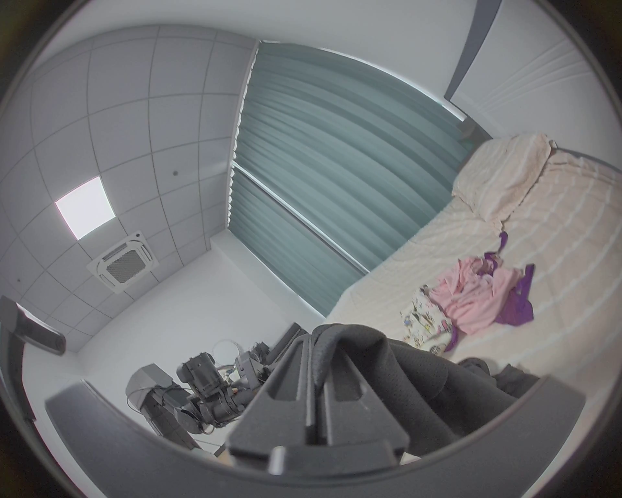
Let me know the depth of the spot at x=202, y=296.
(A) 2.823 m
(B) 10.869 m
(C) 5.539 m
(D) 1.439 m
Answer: A
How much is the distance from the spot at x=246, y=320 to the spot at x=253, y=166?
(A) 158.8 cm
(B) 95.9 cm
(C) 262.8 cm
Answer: C
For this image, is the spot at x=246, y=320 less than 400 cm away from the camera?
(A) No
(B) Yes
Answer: B
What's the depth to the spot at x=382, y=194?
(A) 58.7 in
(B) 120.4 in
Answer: A
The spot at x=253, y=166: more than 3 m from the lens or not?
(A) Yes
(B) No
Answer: B
